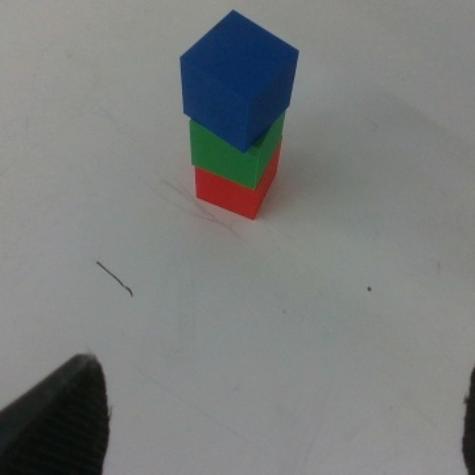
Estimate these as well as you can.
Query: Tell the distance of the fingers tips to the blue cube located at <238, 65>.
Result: 0.269 meters
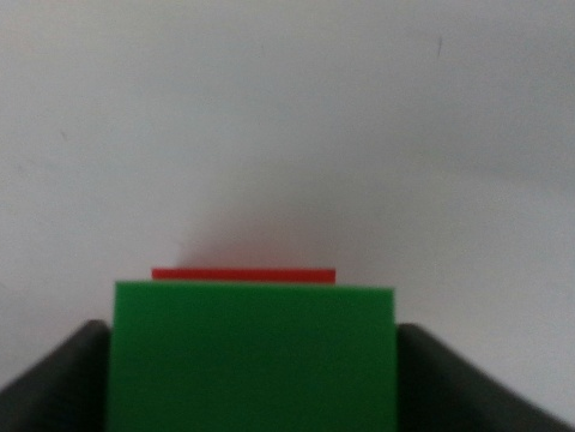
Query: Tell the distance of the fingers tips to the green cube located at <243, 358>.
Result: 0.021 meters
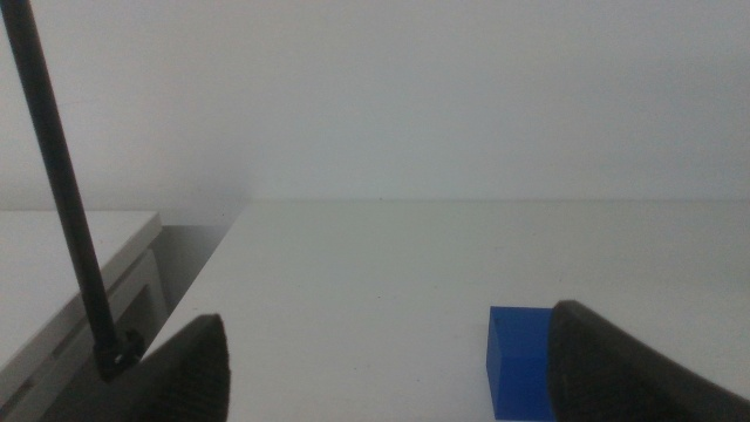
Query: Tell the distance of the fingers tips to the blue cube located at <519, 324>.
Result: 0.234 meters
